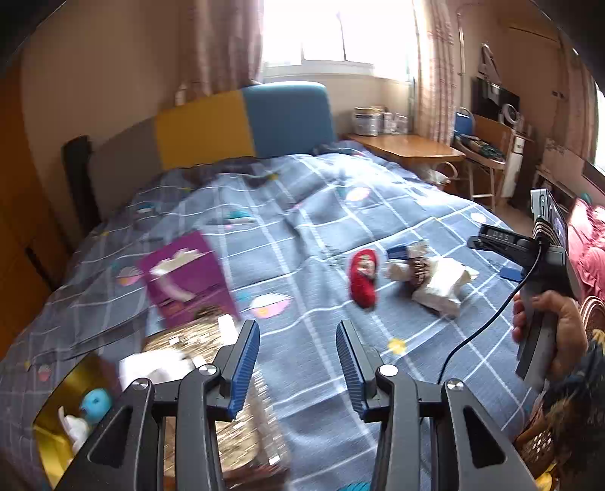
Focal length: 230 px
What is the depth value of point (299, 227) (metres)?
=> 0.499 metres
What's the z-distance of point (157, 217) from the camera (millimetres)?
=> 599 millimetres
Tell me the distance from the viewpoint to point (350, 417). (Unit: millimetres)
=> 227 millimetres
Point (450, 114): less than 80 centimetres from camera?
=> No
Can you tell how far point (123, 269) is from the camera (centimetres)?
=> 44.4 centimetres
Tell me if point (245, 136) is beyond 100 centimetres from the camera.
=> No
